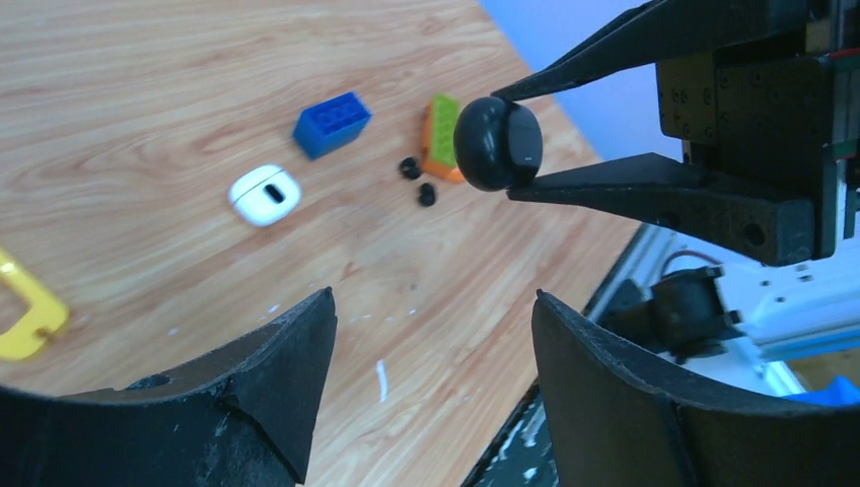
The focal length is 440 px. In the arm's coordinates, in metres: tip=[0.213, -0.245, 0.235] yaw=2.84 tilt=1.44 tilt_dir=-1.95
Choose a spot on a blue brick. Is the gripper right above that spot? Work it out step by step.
Blue brick: pixel (333, 121)
Going straight down, the gripper lands at: (276, 406)
Offset right in the image ≈ -0.006 m (measured parallel to the ground, though from here the point appears right of the landing spot)
Offset up in the image ≈ 0.243 m
Image right, in the arm's axes = (cos(yaw), sin(yaw)) = (cos(2.84), sin(2.84)) = (-0.955, 0.297)
Image up, in the arm's axes = (-sin(yaw), cos(yaw)) = (-0.297, -0.955)
Move = offset right × image right + offset up × image up = -0.006 × (-0.955, 0.297) + 0.243 × (-0.297, -0.955) = (-0.066, -0.234) m
Target = tip + move = (0.213, -0.245) + (-0.066, -0.234) = (0.147, -0.479) m
Distance to move = √((-0.066)² + (-0.234)²) = 0.243 m
Lined up (within 0.02 m)? 0.243 ≥ 0.02, so no
